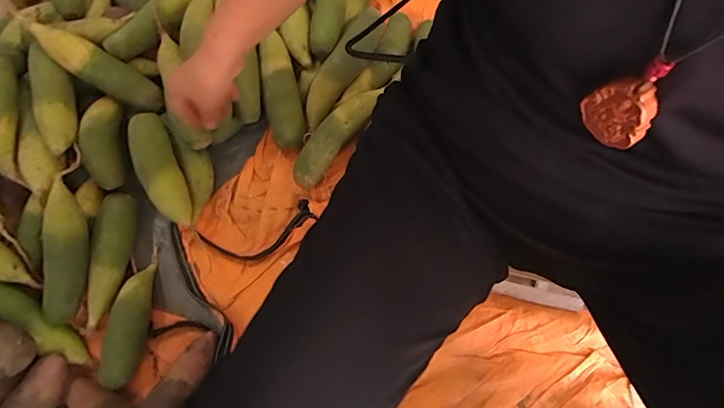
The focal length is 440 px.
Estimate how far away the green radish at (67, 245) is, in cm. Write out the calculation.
Edges: (74, 145), (74, 316)
Real size ≈ 25.5 cm
Apparent size = 316 - 145 = 171 px
Depth = focal length * real size / apparent size = 440 * 25.5 / 171 = 65.6 cm
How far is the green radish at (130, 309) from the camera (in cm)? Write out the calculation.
Edges: (154, 247), (129, 380)
Real size ≈ 20.5 cm
Apparent size = sqrt((154 - 129)^2 + (380 - 247)^2) = 135 px
Depth = focal length * real size / apparent size = 440 * 20.5 / 135 = 66.8 cm
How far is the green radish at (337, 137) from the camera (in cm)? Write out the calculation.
Edges: (383, 87), (305, 189)
Real size ≈ 21.5 cm
Apparent size = sqrt((383 - 305)^2 + (189 - 87)^2) = 128 px
Depth = focal length * real size / apparent size = 440 * 21.5 / 128 = 73.9 cm
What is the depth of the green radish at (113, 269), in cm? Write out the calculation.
Edges: (114, 193), (94, 328)
Real size ≈ 21.2 cm
Apparent size = sqrt((114 - 94)^2 + (328 - 193)^2) = 136 px
Depth = focal length * real size / apparent size = 440 * 21.2 / 136 = 68.6 cm
